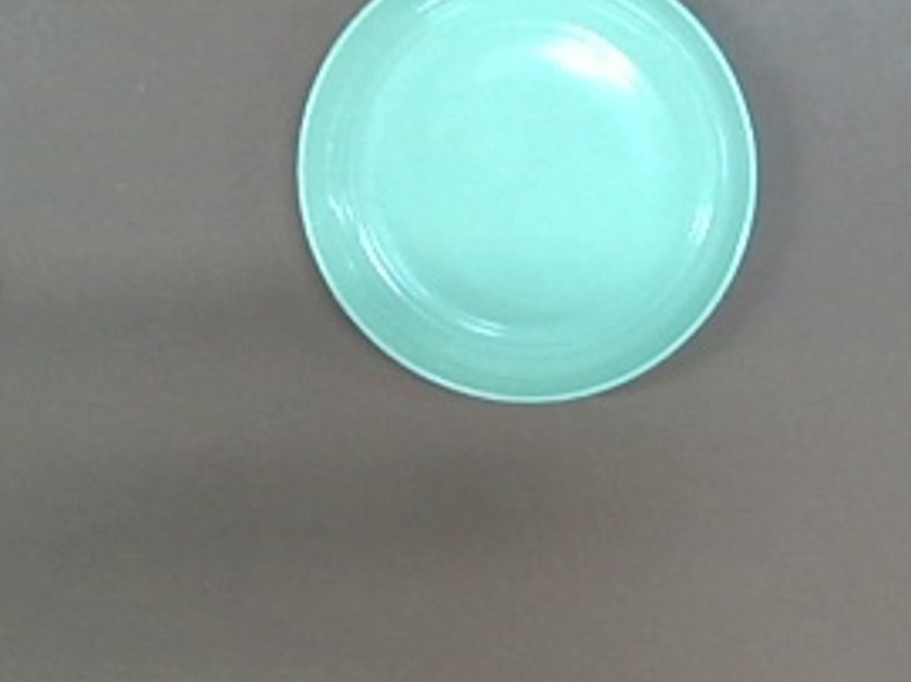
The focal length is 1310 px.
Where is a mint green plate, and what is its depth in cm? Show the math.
Position in the image: (529, 142)
Edges: (300, 173), (754, 173)
Size in pixels = 754 − 300 = 454 px
True size ≈ 19.6 cm
Depth = focal length × true size ÷ size in pixels = 1310 × 19.6 ÷ 454 = 56.6 cm
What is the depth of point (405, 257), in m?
0.588
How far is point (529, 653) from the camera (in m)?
0.623
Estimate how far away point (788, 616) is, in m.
0.617
